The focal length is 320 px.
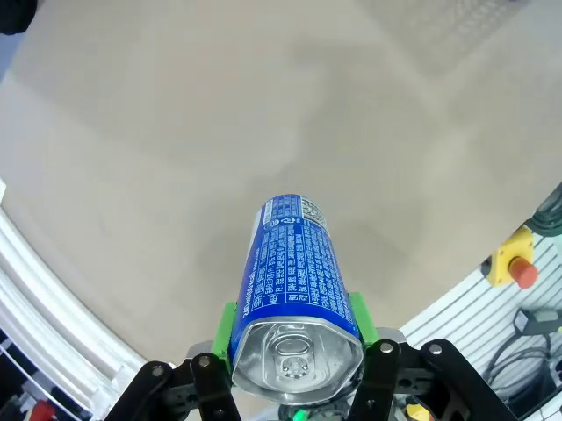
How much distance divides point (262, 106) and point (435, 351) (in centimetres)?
24.4

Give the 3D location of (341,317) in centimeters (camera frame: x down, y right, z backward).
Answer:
(3.3, 2.0, -11.2)

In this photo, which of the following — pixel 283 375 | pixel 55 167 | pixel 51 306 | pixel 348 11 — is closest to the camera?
pixel 283 375

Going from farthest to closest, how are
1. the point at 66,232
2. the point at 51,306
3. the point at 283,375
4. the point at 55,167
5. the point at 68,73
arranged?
the point at 51,306
the point at 66,232
the point at 55,167
the point at 68,73
the point at 283,375

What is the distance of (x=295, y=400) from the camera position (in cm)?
12.5

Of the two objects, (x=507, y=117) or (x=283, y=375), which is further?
(x=507, y=117)

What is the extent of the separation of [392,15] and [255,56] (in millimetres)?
133

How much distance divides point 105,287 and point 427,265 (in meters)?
0.39

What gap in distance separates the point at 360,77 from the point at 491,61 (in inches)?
5.55

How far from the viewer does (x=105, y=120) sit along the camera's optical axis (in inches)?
11.17

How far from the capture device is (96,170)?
0.30m

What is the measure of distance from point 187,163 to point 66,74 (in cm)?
18.8

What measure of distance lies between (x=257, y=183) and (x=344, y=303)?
0.20 m

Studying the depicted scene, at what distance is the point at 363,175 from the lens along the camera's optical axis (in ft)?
0.95

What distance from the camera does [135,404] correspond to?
8.4 cm

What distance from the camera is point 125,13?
24.2 centimetres

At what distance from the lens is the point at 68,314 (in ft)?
1.23

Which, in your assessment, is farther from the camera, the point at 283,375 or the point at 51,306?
the point at 51,306

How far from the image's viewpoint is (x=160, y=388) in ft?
0.31

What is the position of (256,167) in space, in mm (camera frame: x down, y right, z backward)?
(-56, -29, -294)

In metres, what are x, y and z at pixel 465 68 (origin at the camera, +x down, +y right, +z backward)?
(-0.152, 0.171, -0.245)

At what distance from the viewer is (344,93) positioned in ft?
0.87

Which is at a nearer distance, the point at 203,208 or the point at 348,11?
the point at 348,11
